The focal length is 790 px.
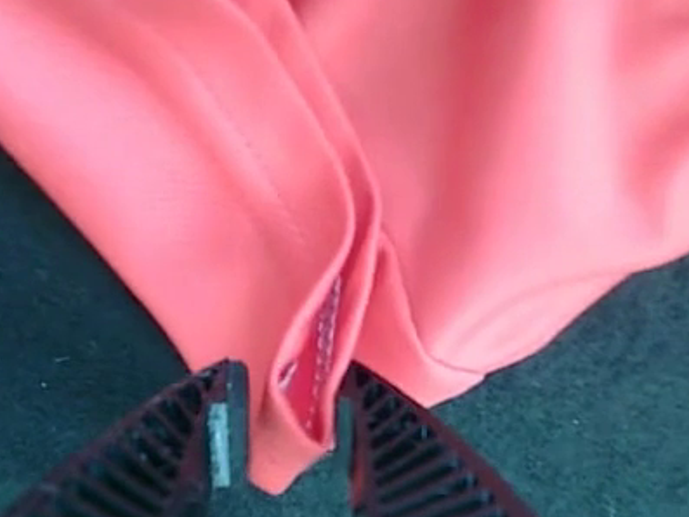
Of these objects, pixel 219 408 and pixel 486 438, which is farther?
pixel 486 438

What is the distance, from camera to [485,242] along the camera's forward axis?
0.439 feet

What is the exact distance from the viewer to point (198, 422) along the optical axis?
11.4 centimetres

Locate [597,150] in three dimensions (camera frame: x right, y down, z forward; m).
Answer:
(0.040, -0.017, 0.130)

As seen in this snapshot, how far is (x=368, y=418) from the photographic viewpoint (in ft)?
0.373

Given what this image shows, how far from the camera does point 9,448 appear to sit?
0.531ft

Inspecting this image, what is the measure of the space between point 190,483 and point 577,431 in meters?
0.091

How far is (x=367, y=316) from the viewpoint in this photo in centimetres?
14.1

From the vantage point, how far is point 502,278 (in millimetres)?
136

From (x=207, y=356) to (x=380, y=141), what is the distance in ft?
0.163

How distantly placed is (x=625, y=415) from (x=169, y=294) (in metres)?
0.093

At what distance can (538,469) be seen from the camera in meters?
0.169

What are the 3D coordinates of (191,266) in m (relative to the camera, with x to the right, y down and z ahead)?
(-0.027, 0.001, 0.137)

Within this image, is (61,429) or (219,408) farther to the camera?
(61,429)

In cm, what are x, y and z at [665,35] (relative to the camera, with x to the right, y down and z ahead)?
(4.9, -3.4, 12.7)

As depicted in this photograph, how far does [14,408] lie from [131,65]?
7.8cm

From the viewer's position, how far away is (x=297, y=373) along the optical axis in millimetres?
136

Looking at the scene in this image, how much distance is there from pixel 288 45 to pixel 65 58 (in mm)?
35

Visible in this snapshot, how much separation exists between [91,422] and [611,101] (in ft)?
0.378

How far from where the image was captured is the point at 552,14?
0.123 metres
